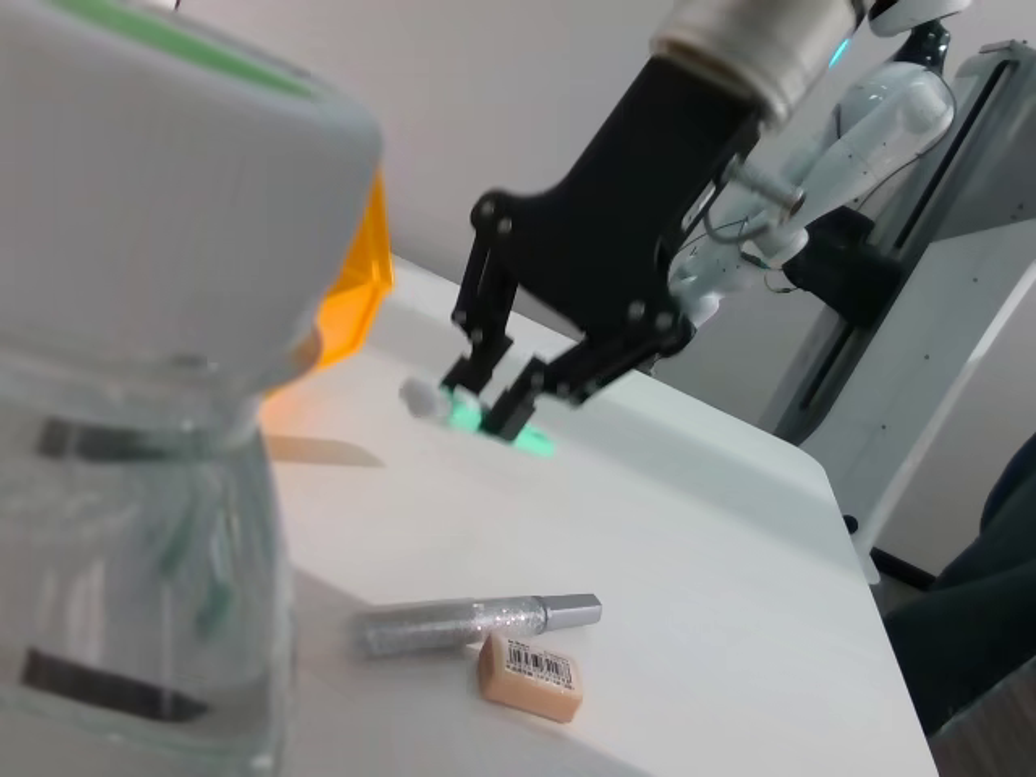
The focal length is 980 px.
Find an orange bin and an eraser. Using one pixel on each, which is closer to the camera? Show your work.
Orange bin: at (350, 306), depth ≈ 43.6 cm
Eraser: at (526, 679), depth ≈ 31.4 cm
Comparison: 31.4 < 43.6
Closer: eraser
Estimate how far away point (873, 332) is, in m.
1.895
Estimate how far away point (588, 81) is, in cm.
75.3
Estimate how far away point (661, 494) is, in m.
0.542
